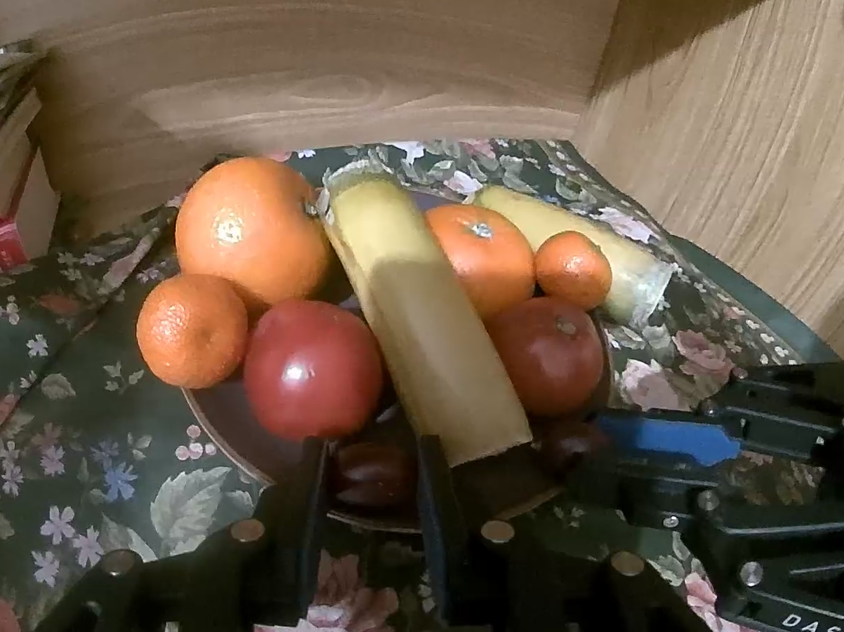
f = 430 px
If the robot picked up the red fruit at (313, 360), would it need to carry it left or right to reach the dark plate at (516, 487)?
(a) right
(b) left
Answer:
(a)
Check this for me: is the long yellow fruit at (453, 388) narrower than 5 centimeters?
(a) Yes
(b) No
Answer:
(a)
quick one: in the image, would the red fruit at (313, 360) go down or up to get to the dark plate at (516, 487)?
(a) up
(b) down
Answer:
(b)
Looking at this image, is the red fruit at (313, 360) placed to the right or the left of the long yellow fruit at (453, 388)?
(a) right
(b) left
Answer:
(b)
